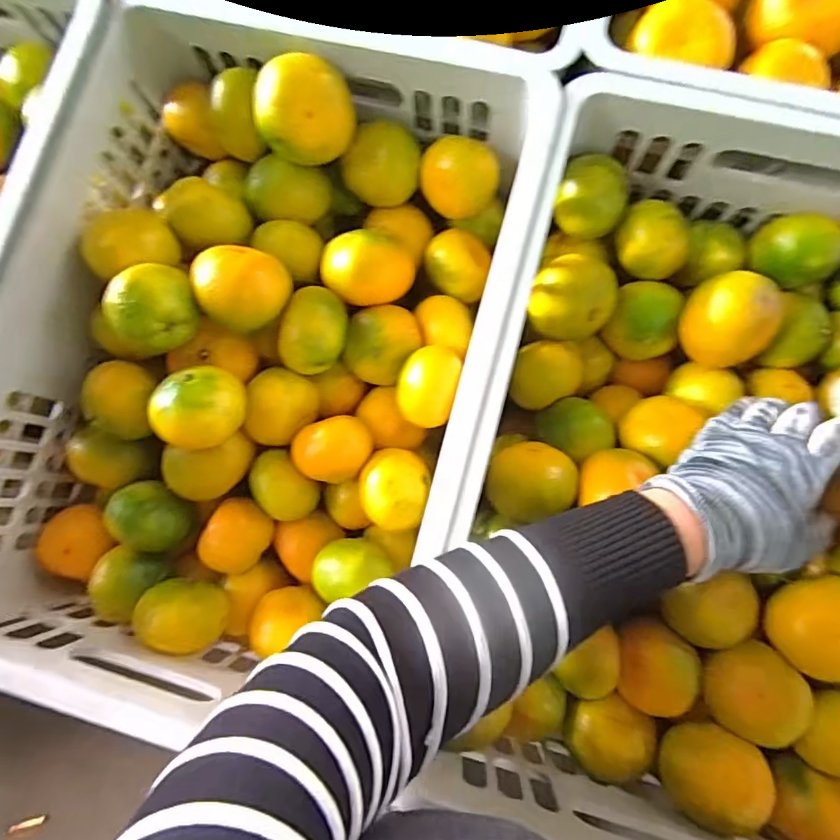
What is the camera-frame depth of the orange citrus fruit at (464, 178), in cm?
43.3
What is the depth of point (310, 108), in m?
0.369
